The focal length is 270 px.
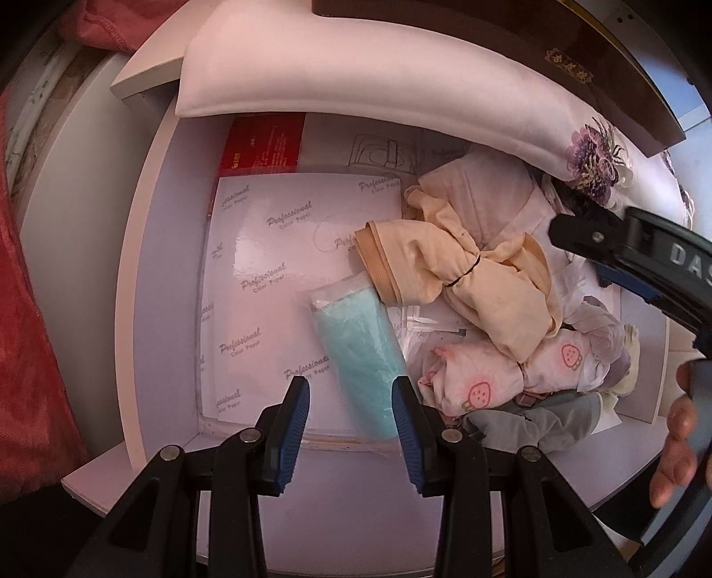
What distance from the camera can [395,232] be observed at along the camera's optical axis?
0.179 metres

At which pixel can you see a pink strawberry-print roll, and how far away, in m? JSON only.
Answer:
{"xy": [503, 374], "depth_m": 0.187}

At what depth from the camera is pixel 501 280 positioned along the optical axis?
17.4 cm

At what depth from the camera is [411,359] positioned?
21.7 centimetres

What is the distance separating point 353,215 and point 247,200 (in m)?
0.094

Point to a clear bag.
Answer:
(356, 351)

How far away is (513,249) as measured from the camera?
0.171 meters

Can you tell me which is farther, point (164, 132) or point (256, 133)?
point (256, 133)

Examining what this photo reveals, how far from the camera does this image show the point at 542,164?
13.5 cm

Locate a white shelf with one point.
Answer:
(147,285)

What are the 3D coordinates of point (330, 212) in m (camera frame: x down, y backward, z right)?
(-0.078, -0.219, -0.018)

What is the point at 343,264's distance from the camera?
8.53 inches

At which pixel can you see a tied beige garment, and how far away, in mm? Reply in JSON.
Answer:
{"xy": [454, 276], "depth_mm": 179}

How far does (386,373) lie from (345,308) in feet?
0.180

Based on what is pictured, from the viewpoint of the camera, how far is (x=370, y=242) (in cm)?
18.8

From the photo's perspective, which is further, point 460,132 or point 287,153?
point 287,153

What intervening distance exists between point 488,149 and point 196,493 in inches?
9.98

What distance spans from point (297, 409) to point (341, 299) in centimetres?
10.3

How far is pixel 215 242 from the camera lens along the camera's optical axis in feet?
0.682

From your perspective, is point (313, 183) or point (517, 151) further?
point (313, 183)

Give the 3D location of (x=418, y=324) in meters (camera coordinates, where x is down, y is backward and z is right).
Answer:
(0.015, -0.215, 0.054)
